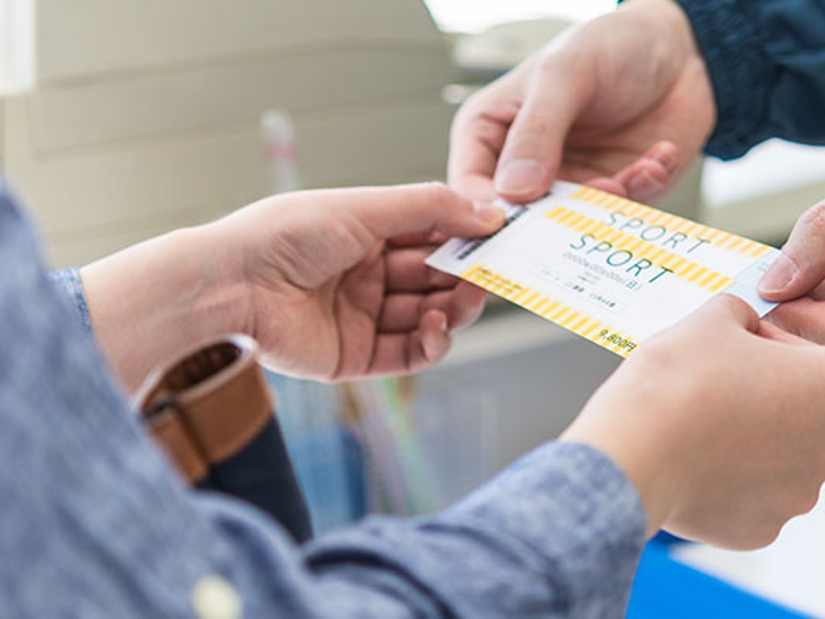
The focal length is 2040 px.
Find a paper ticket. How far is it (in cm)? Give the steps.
Location: (607, 264)
Edges: (435, 252), (760, 274)
Size in the image = √((760 - 435)² + (274 - 252)²) = 326 px
Physical size ≈ 13.2 cm
Depth = focal length · physical size / size in the image = 2040 · 13.2 / 326 = 82.6 cm
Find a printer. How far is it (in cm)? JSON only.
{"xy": [172, 61], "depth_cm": 111.3}
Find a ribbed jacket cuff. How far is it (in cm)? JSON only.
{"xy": [721, 47], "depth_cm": 100.2}
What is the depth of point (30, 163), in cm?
107.3
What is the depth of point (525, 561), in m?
0.61
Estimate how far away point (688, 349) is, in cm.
68.7
